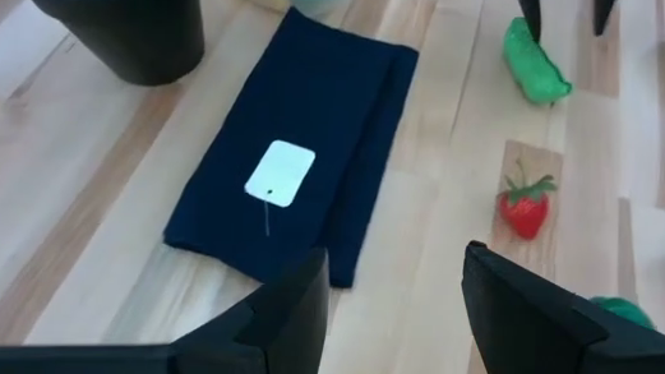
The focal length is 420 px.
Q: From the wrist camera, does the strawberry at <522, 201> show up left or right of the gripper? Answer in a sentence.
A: To reach the strawberry at <522, 201>, the hand has to go right.
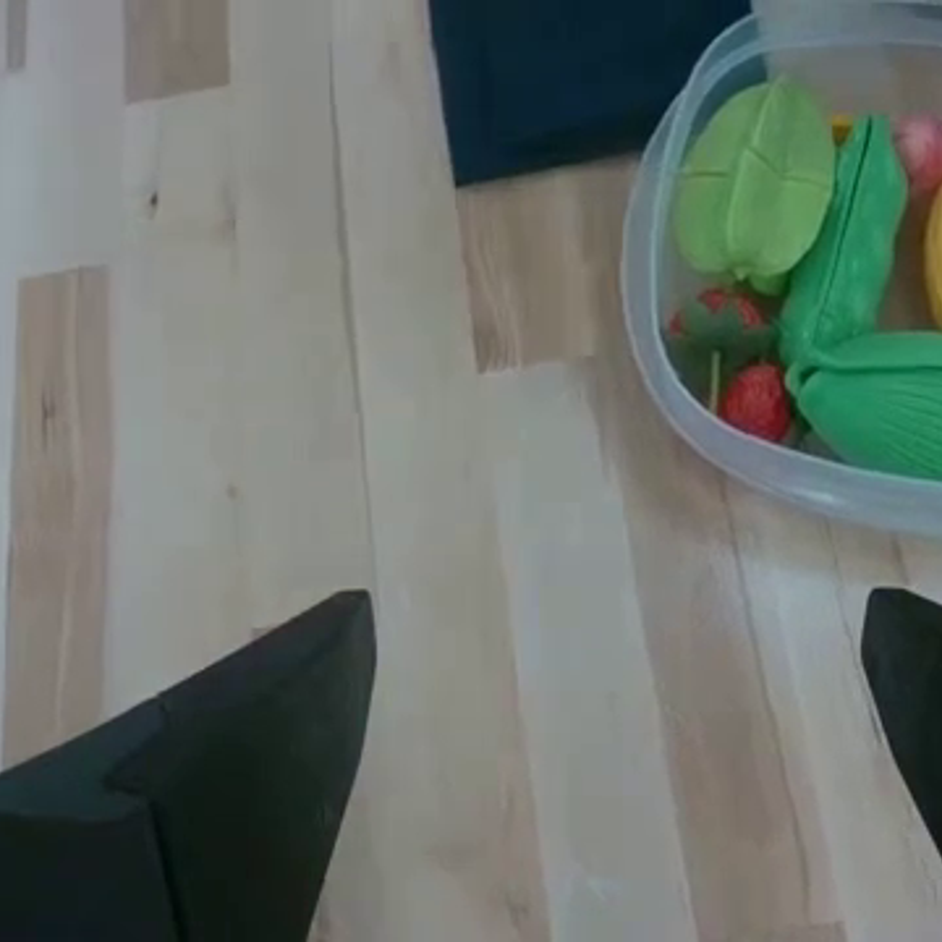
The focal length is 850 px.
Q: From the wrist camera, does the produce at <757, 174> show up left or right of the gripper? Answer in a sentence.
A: To reach the produce at <757, 174>, the hand has to go right.
